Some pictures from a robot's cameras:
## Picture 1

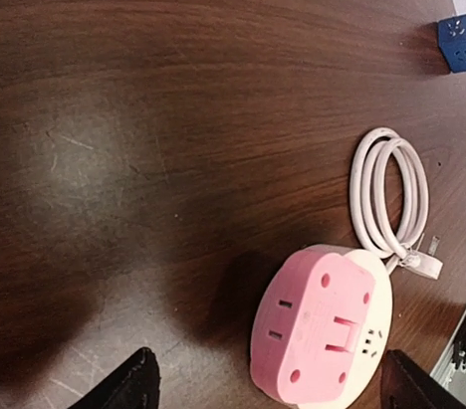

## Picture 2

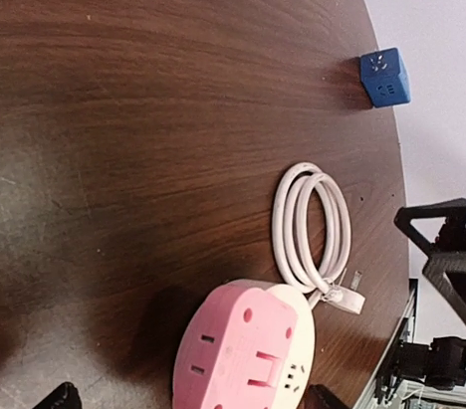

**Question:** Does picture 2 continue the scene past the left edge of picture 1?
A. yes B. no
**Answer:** B

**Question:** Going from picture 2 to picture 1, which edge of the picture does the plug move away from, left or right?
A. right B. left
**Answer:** B

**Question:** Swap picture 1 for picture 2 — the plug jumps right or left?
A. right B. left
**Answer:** B

